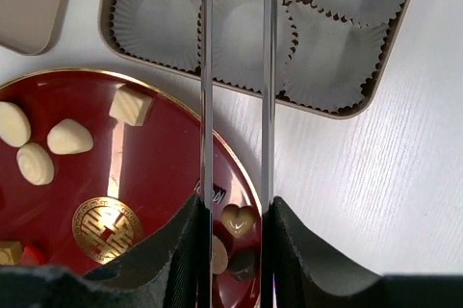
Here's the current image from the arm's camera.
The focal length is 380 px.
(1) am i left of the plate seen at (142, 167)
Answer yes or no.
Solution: no
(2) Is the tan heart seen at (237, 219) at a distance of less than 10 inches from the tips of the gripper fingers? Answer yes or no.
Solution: yes
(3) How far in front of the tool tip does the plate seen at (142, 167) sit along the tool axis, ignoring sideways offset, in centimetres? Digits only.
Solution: 11.9
